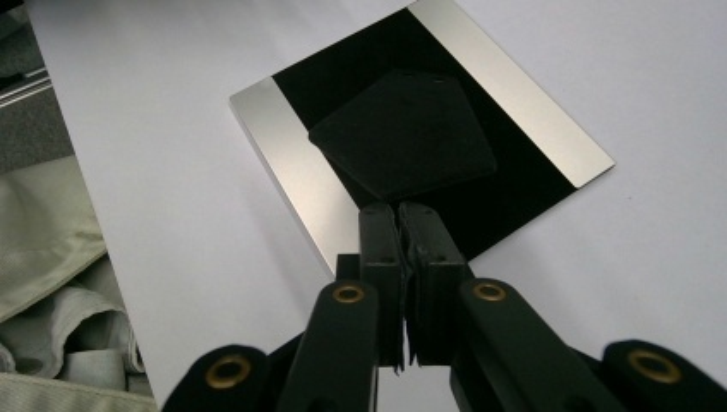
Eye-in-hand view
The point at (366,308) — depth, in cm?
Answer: Roughly 6.5 centimetres from the viewpoint.
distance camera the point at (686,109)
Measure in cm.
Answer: Depth: 21.3 centimetres.
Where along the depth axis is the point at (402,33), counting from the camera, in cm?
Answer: 24.1 centimetres.
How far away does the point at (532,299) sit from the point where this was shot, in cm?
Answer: About 18.0 centimetres.
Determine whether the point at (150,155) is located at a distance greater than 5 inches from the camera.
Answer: Yes
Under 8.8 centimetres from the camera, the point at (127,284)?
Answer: No
